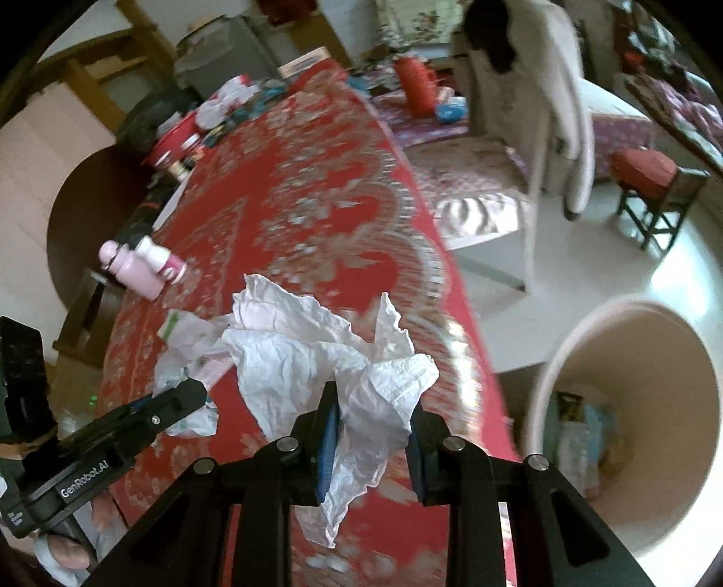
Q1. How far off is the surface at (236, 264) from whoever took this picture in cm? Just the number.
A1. 36.9

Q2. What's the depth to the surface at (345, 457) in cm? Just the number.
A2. 10.0

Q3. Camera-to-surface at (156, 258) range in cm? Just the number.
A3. 39.3

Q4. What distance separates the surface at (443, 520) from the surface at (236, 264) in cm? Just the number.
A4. 39.0

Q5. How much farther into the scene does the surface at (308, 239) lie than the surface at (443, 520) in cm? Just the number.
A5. 17.8

